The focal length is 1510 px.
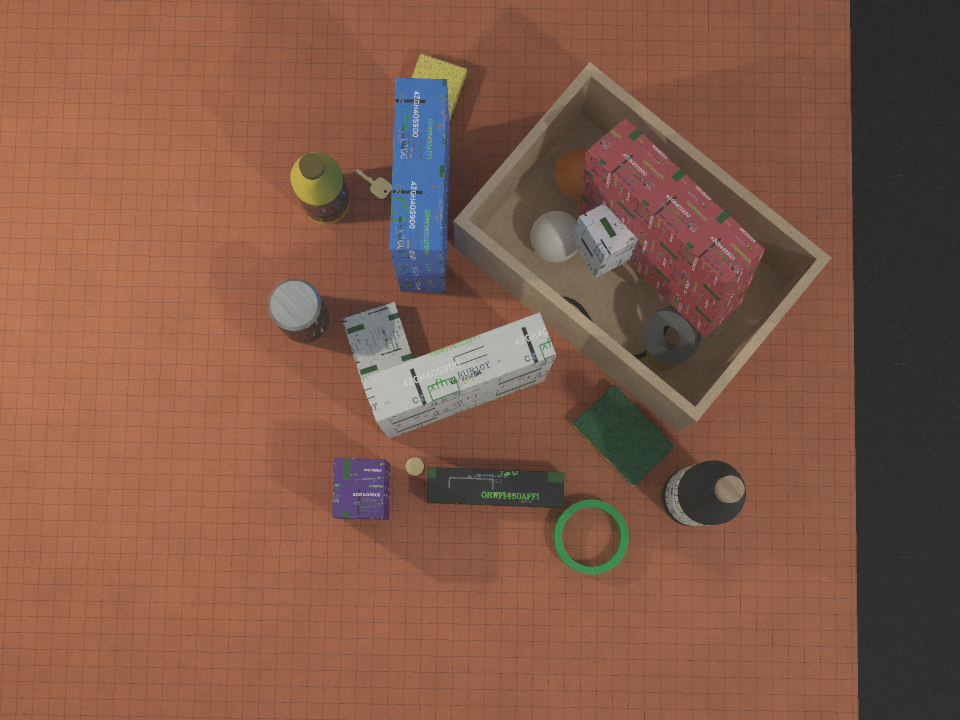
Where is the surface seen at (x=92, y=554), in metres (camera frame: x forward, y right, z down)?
(1.948, -0.500, 0.251)

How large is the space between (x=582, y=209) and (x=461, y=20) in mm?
337

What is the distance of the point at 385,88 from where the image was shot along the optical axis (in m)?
2.025

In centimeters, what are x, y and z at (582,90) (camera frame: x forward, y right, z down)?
(187.9, 12.8, -33.5)

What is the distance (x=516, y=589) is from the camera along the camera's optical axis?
1.948m

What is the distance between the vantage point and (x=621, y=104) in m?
1.864

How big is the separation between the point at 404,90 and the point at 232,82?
0.393 metres

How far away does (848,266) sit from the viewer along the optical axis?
2.002m

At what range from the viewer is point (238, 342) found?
78.06 inches

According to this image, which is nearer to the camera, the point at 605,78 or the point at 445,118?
the point at 445,118

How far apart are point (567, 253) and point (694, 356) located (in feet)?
0.714

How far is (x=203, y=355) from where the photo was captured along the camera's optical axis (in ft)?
6.497

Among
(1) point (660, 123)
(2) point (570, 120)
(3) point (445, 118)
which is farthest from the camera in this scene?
(2) point (570, 120)

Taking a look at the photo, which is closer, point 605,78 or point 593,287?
point 605,78

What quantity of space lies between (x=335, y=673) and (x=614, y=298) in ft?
1.988

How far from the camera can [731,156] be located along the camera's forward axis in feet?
6.622

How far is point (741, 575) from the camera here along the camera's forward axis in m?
1.952
